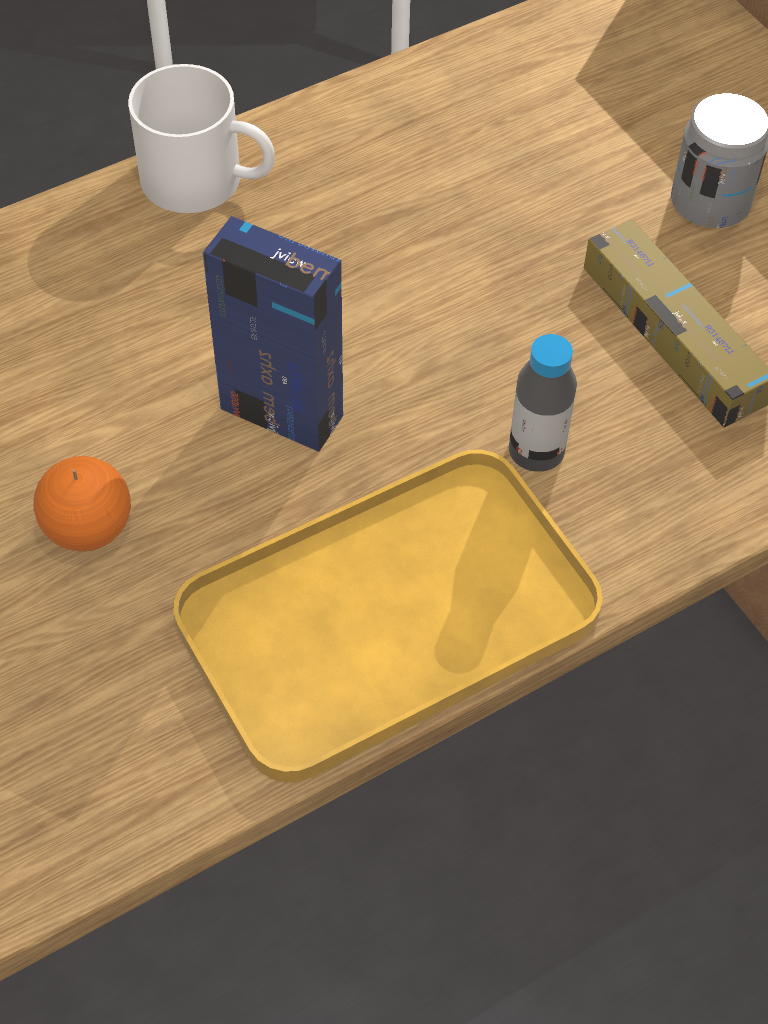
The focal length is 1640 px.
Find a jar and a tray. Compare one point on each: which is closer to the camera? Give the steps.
Jar: pixel (720, 160), depth ~ 134.5 cm
Tray: pixel (384, 613), depth ~ 119.3 cm
Depths: 119.3 < 134.5
Closer to the camera: tray
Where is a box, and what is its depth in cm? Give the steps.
Position in the image: (678, 322)
Edges: (601, 233), (757, 410)
Size in pixels = sqrt((757 - 601)**2 + (410 - 233)**2) = 236 px
Physical size ~ 19.9 cm
Depth = focal length * physical size / size in pixels = 1640 * 19.9 / 236 = 138.3 cm
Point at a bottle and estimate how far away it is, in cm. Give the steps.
Position in the image: (543, 405)
Edges: (515, 398), (572, 407)
Size in pixels = sqrt((572 - 515)**2 + (407 - 398)**2) = 58 px
Physical size ~ 4.3 cm
Depth = focal length * physical size / size in pixels = 1640 * 4.3 / 58 = 121.6 cm
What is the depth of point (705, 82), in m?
1.51
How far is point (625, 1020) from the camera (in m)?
1.82
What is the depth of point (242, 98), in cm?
262.5
